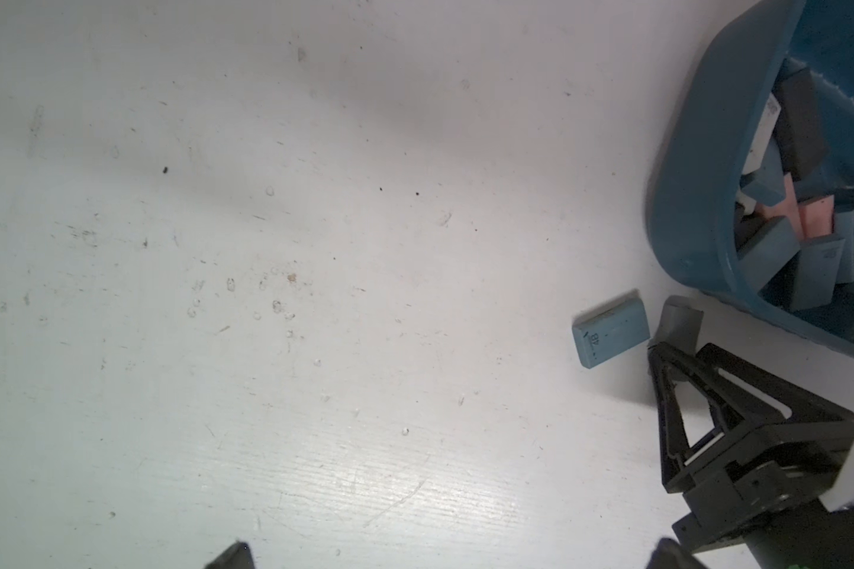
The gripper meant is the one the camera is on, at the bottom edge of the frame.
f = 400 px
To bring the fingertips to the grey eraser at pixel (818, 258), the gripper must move 22.7 cm to the right, 1.7 cm up and 18.0 cm forward.
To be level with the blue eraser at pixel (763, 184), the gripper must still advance 16.9 cm.
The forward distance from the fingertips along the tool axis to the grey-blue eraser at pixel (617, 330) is 15.0 cm.
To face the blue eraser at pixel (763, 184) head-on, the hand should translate 17.0 cm to the right and 5.9 cm up.
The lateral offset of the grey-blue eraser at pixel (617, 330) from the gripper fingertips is 9.6 cm to the right.
